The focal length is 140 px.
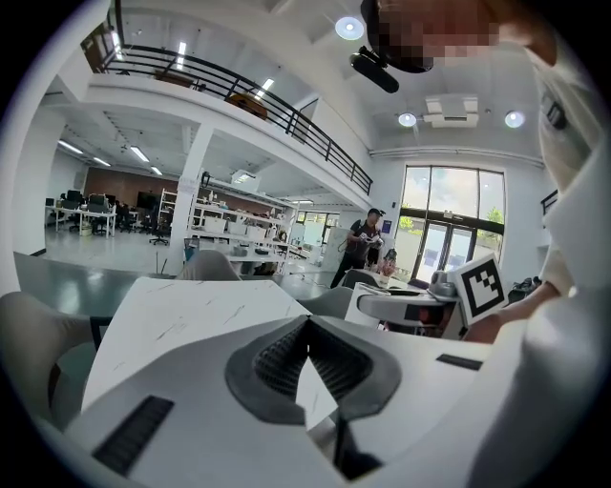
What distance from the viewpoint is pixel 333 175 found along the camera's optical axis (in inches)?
131.42

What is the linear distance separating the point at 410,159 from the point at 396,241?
2.994m

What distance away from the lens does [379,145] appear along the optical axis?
4636 millimetres

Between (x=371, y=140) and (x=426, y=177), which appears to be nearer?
(x=426, y=177)

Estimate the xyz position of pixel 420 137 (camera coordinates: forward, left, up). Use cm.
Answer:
(343.1, -390.9, 359.4)

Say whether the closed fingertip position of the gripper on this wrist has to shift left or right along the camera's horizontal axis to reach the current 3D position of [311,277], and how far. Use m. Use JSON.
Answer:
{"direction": "right", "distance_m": 0.175}

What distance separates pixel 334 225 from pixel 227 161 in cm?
463.5

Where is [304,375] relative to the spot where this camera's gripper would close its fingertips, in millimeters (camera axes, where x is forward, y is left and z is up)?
(177, 10, -276)

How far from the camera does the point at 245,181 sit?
233.2 centimetres

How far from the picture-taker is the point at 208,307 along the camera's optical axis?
440 mm

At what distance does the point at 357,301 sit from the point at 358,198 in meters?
4.677

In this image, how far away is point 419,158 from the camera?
3750mm

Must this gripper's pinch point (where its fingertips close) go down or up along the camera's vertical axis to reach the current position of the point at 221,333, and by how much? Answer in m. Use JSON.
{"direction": "down", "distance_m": 0.210}

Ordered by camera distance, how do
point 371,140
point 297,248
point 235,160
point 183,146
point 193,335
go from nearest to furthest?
point 193,335
point 183,146
point 235,160
point 371,140
point 297,248

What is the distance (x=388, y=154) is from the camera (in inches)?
168.37

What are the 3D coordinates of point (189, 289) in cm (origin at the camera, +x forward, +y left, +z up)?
(50.1, 48.8, -19.4)

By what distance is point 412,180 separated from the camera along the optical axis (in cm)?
413.1

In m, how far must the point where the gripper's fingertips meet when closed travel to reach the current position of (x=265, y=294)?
0.625

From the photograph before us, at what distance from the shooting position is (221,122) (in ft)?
5.412

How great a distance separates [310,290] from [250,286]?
7.695 feet

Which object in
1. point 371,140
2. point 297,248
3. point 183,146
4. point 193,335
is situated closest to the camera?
point 193,335

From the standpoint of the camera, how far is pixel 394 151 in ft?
13.166

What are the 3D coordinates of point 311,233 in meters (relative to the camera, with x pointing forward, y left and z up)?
(6.799, -0.325, 0.503)

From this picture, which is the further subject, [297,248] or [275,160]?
[297,248]

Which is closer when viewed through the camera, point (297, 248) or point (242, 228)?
point (242, 228)

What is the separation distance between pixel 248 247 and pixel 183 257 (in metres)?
1.147

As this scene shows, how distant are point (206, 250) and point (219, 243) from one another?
1.829m
